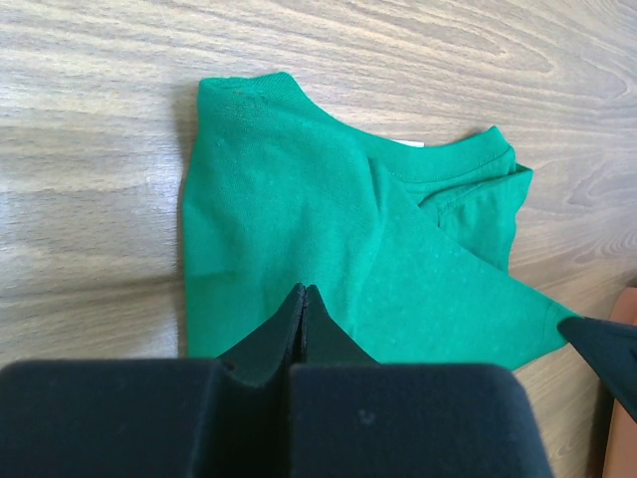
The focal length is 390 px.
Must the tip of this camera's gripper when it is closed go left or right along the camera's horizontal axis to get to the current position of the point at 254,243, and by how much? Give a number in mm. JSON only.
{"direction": "left", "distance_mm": 22}

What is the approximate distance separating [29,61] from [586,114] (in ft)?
1.312

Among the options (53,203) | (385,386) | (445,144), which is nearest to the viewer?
(385,386)

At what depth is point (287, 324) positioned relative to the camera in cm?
10.1

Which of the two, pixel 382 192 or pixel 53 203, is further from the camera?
pixel 382 192

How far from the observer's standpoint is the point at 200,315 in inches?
6.41

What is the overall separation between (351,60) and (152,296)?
145mm

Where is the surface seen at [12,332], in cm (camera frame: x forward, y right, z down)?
(13.1, -10.5, 3.0)

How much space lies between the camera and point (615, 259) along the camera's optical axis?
0.428 meters

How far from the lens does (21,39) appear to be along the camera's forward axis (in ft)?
0.400

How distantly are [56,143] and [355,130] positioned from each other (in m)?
0.127

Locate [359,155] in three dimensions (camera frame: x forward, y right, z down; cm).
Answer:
(18.2, 1.8, -4.1)

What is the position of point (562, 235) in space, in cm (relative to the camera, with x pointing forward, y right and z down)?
(34.8, 21.8, -0.7)

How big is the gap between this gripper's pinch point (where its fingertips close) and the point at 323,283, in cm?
3.7

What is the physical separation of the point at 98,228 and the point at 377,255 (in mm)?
134

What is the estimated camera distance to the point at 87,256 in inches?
5.52

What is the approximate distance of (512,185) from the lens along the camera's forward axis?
0.861ft

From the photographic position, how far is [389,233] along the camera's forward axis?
21.5cm

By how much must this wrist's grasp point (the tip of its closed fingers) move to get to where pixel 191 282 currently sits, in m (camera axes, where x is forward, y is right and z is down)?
(0.011, -0.047, -0.003)

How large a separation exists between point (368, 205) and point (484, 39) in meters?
0.152

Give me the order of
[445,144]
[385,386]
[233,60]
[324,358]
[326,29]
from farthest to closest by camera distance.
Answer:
[445,144] > [326,29] > [233,60] > [324,358] > [385,386]

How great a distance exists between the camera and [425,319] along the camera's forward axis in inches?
9.31

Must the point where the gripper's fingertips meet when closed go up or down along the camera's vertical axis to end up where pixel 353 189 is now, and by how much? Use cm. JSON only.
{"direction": "up", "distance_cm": 4.4}

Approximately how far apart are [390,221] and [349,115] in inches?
2.37

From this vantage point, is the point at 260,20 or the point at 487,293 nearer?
the point at 260,20

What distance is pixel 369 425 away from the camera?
30 millimetres

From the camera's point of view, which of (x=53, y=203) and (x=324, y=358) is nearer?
(x=324, y=358)
